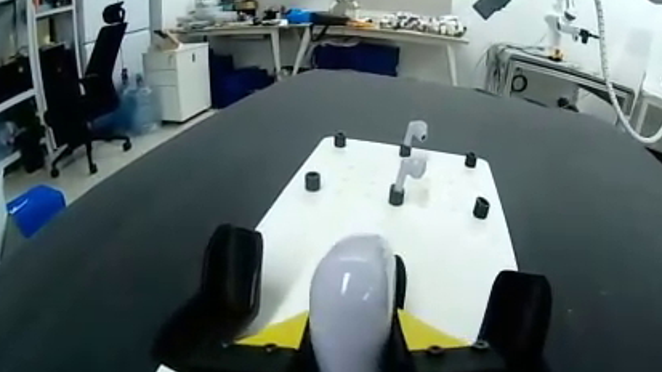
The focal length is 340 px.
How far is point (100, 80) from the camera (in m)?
1.709
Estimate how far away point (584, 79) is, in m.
1.827
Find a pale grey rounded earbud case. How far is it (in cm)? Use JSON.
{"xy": [355, 289], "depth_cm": 9.2}
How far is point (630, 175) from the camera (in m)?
0.340
